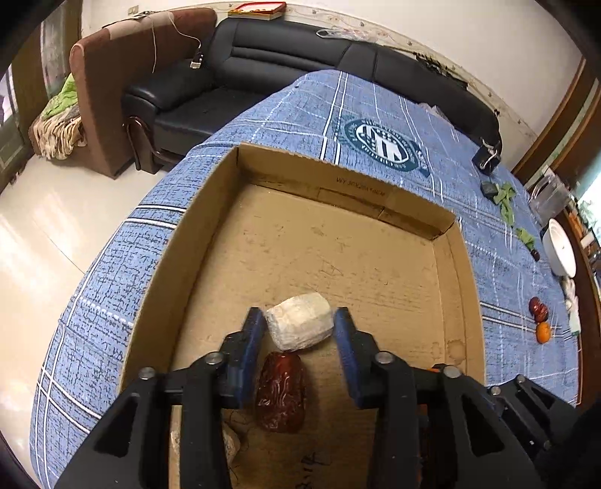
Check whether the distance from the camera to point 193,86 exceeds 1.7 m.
No.

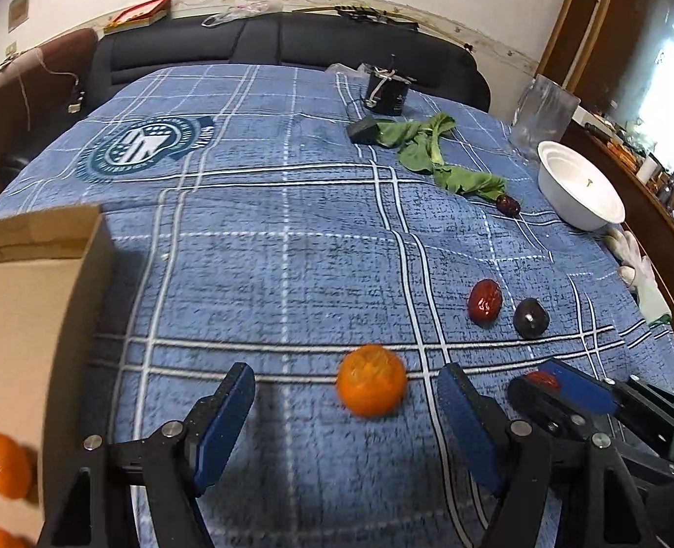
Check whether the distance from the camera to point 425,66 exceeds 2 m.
No.

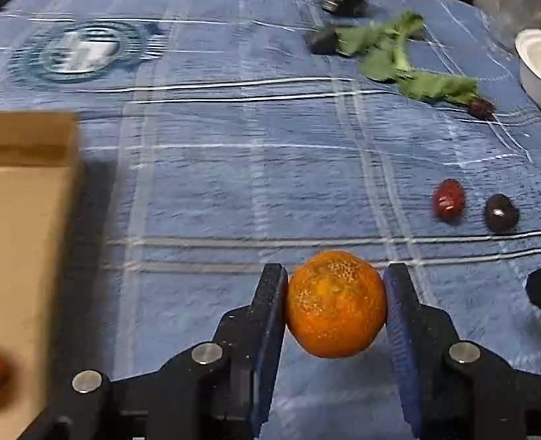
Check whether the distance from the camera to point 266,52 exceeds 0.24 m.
Yes.

